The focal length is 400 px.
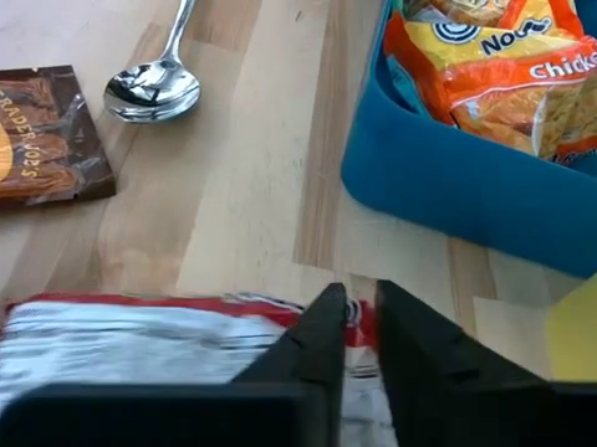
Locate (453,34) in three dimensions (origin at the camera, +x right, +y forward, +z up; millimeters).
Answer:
(78, 198, 96)

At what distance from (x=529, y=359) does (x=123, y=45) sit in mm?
258

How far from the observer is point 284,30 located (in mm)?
259

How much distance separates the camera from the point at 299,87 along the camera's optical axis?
9.22 inches

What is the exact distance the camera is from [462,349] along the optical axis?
0.216 feet

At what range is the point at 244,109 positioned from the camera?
0.708 feet

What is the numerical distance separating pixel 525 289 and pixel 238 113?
0.173 meters

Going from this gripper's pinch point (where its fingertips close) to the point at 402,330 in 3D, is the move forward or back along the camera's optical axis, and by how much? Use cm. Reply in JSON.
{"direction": "back", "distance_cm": 3.2}

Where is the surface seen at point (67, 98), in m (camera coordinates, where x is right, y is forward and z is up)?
(-0.105, 0.190, 0.057)

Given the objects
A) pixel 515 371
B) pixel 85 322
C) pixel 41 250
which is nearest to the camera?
pixel 515 371

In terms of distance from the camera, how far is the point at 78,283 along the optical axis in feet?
0.502

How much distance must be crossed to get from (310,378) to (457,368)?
23 mm

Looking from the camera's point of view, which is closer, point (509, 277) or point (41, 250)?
point (41, 250)

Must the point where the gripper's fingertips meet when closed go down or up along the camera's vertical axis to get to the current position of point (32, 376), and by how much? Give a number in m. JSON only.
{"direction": "down", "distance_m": 0.020}

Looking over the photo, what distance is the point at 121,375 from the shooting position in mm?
108

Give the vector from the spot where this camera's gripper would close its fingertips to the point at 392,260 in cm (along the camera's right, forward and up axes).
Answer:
(2.7, 7.8, 0.3)

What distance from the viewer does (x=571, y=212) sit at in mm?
164

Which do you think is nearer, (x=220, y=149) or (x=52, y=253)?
(x=52, y=253)

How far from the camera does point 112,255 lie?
0.529ft

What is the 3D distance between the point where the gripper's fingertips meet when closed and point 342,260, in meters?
0.073

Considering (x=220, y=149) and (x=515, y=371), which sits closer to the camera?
(x=515, y=371)

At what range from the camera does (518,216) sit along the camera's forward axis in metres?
0.177

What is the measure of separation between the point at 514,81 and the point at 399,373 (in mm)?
165

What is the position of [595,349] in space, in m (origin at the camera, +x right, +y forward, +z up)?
(0.117, 0.150, -0.050)

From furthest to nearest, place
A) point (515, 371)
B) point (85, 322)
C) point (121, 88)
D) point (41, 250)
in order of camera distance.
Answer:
1. point (121, 88)
2. point (41, 250)
3. point (85, 322)
4. point (515, 371)

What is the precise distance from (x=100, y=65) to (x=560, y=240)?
244 millimetres

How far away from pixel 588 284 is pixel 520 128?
0.249 feet
